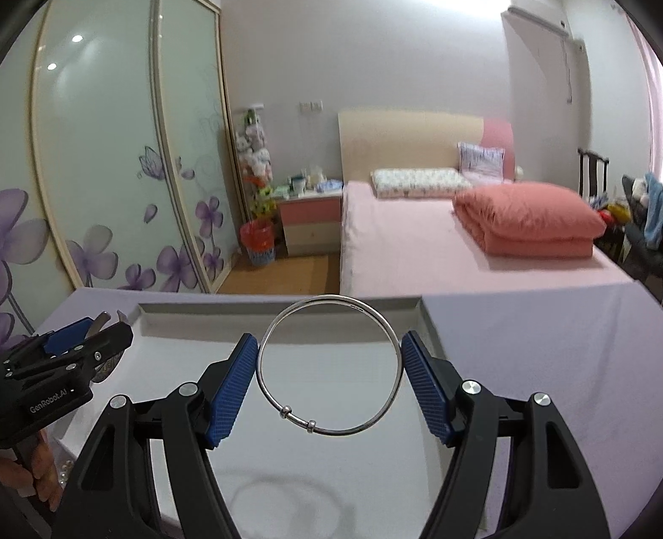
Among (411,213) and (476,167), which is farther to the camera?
(476,167)

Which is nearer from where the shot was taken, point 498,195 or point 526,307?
point 526,307

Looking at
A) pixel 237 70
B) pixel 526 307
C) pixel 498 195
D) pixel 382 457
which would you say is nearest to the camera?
pixel 382 457

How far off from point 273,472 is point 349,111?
2086 millimetres

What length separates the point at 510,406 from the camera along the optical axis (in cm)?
6.2

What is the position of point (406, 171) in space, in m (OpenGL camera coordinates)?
(0.549, 0.717, -1.768)

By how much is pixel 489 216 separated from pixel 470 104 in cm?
141.9

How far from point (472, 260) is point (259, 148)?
161.1 cm

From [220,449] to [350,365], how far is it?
12.7 centimetres

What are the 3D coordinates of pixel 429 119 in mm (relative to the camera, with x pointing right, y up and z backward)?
(746, 1143, -1656)

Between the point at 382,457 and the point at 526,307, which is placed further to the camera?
the point at 526,307

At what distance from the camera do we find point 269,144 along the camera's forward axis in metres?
1.89

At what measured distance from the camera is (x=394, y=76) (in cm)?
155.5

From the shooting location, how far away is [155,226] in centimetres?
111.0

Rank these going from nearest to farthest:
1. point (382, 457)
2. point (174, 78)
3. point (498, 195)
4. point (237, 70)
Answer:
1. point (382, 457)
2. point (498, 195)
3. point (174, 78)
4. point (237, 70)

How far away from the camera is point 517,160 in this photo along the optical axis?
5.703 feet

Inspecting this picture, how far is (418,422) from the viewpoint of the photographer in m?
0.15

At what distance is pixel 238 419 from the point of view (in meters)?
0.17

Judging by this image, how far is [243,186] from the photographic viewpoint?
1.96 m

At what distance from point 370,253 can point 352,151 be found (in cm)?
115.7

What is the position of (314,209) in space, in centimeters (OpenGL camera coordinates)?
(-11.5, 41.4, -179.0)

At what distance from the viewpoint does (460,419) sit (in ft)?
0.20

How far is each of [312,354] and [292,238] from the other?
1741 millimetres
